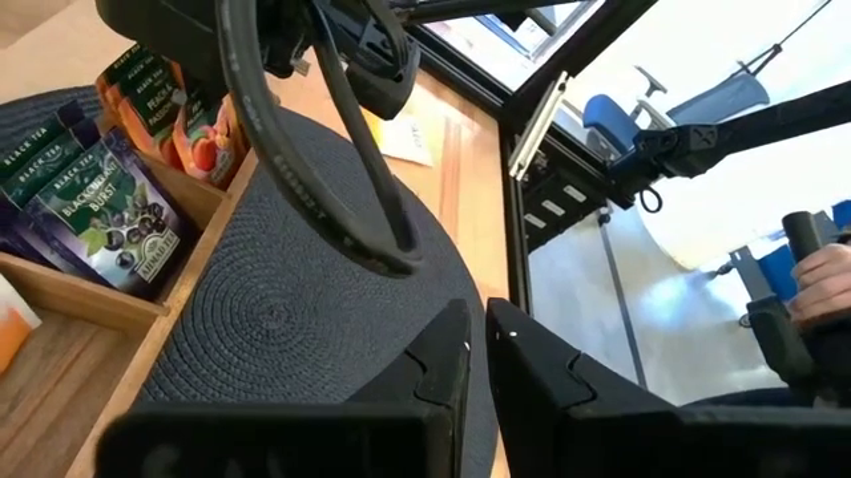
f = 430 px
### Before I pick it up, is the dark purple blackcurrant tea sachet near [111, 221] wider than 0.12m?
no

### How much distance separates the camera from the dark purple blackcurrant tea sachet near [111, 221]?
20.4cm

